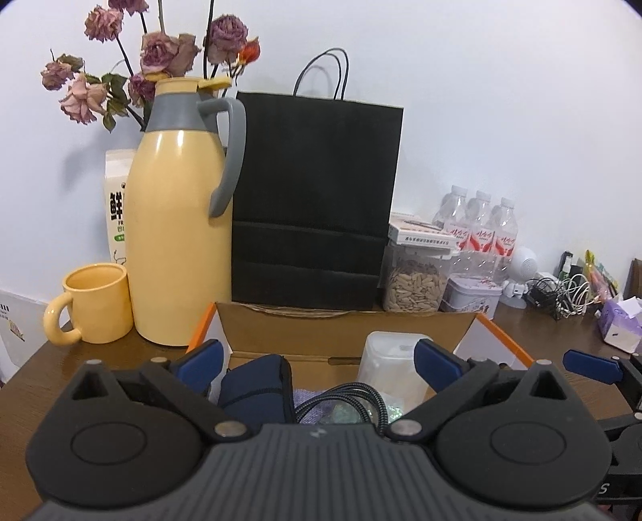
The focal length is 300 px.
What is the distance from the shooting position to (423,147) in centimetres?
51.7

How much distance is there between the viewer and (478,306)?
0.475 m

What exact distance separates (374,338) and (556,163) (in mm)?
679

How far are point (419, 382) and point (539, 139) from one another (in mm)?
643

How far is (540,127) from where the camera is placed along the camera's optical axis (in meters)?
0.501

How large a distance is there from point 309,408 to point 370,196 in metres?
0.309

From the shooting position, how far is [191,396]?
0.235 feet

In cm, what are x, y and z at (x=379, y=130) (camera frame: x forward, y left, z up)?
(39.4, -8.6, 19.7)

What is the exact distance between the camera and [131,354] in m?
0.294

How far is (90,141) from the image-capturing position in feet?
1.509

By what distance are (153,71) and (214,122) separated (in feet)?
0.382

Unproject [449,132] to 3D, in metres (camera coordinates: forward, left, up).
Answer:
(0.507, -0.255, 0.266)

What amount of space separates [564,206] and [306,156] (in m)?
0.666

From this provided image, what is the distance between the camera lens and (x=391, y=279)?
0.470 metres

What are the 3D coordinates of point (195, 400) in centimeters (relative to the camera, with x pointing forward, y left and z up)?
(7.0, 3.3, -3.6)

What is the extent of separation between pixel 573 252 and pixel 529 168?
0.987 ft

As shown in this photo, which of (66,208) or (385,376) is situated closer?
(385,376)

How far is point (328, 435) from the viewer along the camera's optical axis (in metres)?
0.058

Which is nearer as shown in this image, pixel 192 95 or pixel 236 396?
pixel 236 396

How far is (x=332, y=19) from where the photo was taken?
1.385 ft

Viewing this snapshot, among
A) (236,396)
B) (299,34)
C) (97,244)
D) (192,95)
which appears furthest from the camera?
(97,244)

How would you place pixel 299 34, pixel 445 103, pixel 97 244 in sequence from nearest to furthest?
pixel 299 34 → pixel 445 103 → pixel 97 244
